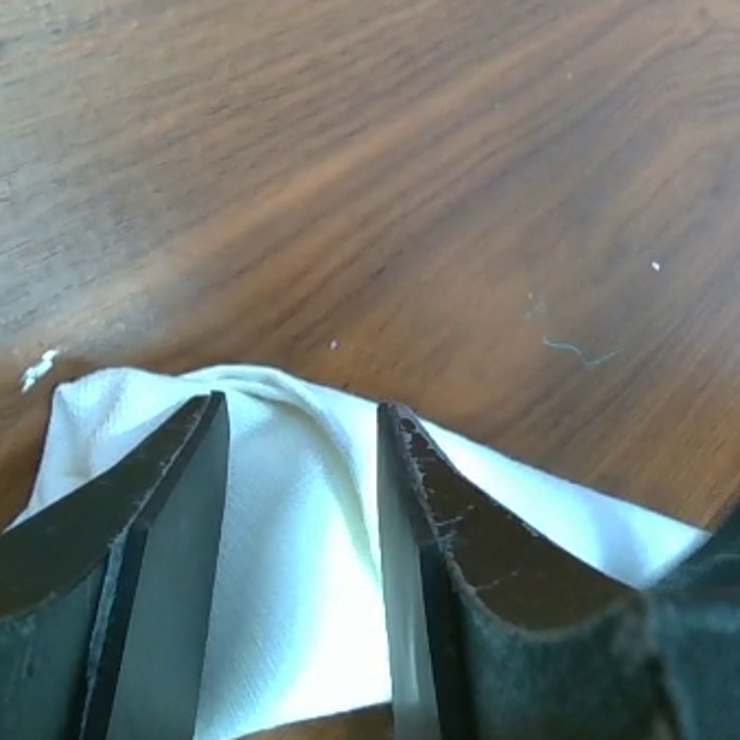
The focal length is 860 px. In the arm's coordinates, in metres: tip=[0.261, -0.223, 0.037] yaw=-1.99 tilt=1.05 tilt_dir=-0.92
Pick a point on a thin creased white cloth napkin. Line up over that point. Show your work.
Thin creased white cloth napkin: at (296, 644)
Where the gripper would land: (235, 409)
Error right in the image: about 0.007 m
Error up in the image: about -0.043 m
Image right, in the arm's axes = (cos(yaw), sin(yaw)) = (cos(-1.99), sin(-1.99)) = (-0.407, -0.913)
Image up, in the arm's axes = (-sin(yaw), cos(yaw)) = (0.913, -0.407)
Move = error right * image right + error up * image up = 0.007 * (-0.407, -0.913) + (-0.043) * (0.913, -0.407) = (-0.042, 0.011) m
Goal = tip + move = (0.261, -0.223) + (-0.042, 0.011) = (0.219, -0.212) m
Length of the move = sqrt((-0.042)^2 + 0.011^2) = 0.043 m
Lined up before moving (within 0.02 m)? 0.043 >= 0.02, so no
